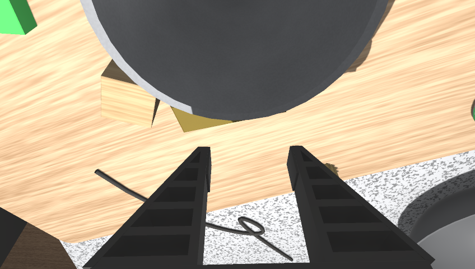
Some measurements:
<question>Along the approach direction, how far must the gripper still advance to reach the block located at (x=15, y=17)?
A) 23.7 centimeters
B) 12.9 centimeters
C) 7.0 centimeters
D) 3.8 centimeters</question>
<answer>C</answer>
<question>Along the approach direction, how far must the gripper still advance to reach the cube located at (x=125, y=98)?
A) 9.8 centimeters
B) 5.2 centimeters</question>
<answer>B</answer>
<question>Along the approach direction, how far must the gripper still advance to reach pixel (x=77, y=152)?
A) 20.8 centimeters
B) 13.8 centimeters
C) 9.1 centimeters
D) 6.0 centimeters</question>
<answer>C</answer>
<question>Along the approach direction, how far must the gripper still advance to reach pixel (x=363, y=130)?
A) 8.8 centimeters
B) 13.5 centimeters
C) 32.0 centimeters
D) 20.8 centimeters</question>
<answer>A</answer>
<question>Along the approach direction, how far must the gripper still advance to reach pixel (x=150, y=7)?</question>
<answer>0.8 centimeters</answer>
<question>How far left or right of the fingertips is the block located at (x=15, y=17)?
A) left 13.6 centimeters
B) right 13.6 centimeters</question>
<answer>A</answer>
